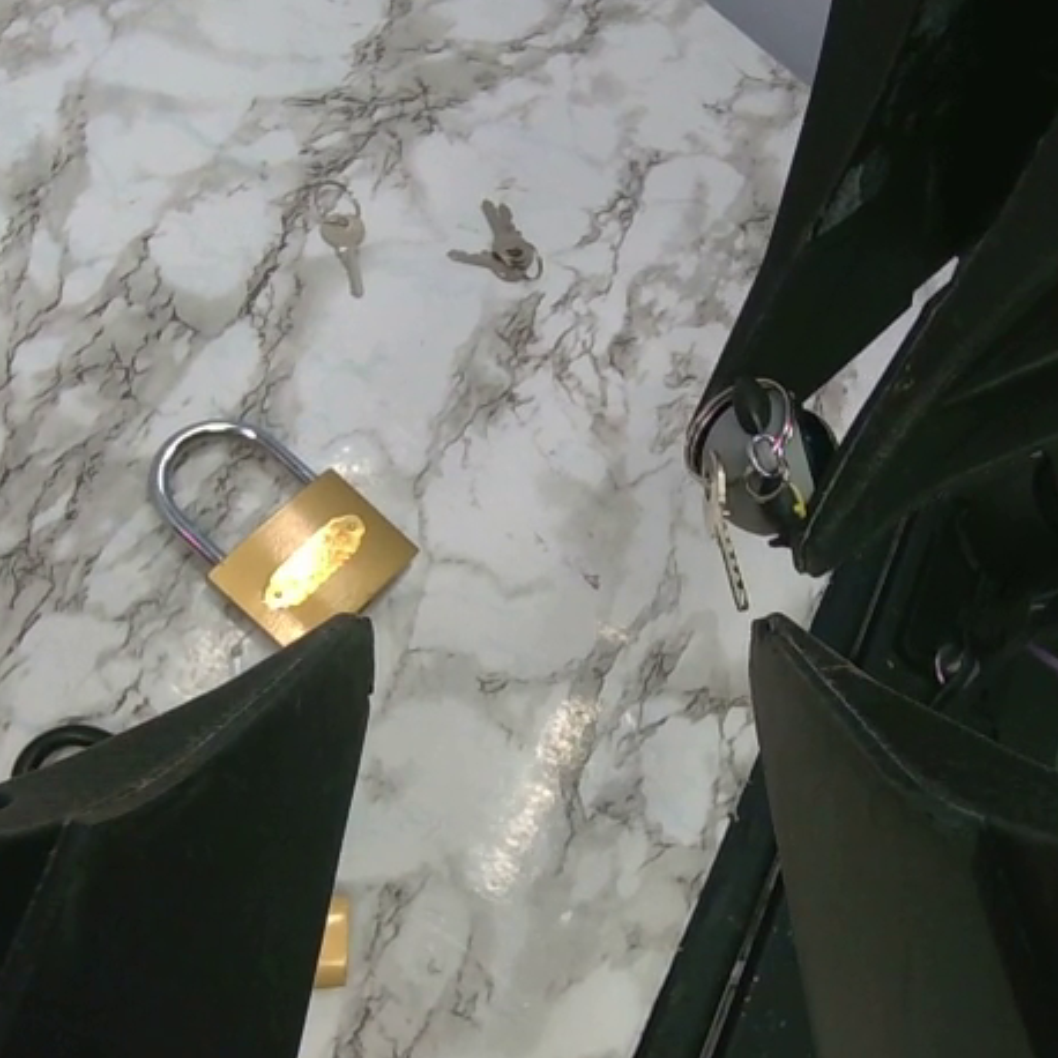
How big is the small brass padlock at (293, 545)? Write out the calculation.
Actual span ≈ 9.9 cm
Endpoints: (175, 434), (360, 608)
Span in the image = √((360 - 175)² + (608 - 434)²) = 254 px
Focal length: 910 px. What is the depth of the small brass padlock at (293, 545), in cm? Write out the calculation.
Distance = focal length · actual span / span in the image = 910 · 9.9 / 254 = 35.5 cm
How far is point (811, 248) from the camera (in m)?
0.160
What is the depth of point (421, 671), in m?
0.368
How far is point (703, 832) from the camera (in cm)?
39.3
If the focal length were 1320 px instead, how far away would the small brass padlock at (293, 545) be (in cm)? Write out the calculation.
Distance = focal length · actual span / span in the image = 1320 · 9.9 / 254 = 51.4 cm
